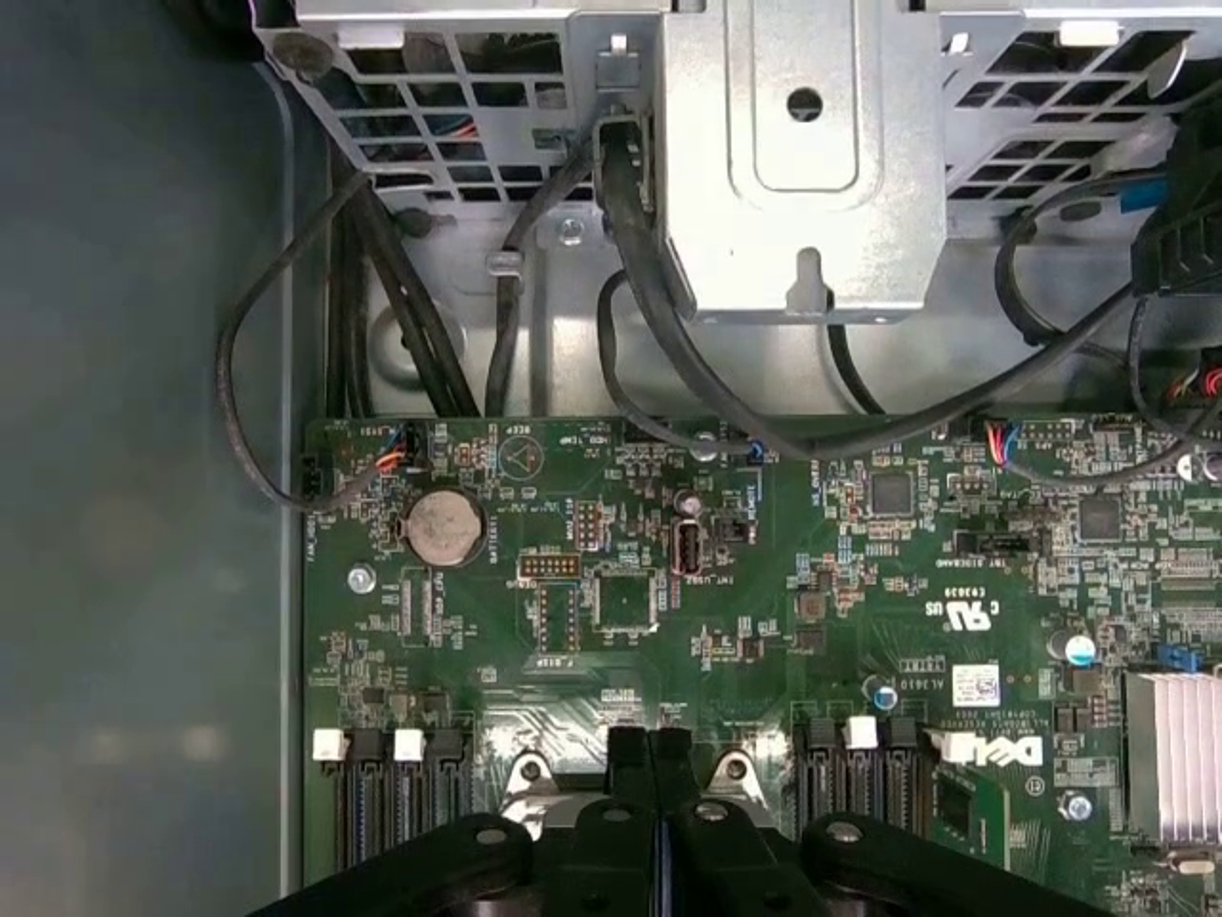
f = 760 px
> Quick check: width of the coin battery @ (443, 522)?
It's about 2.2 cm across.
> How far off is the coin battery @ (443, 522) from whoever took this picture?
The coin battery @ (443, 522) sits about 20.3 cm away.
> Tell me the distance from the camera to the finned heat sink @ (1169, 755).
Maybe 19.6 cm.
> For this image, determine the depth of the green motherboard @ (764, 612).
Its depth is about 20.8 cm.
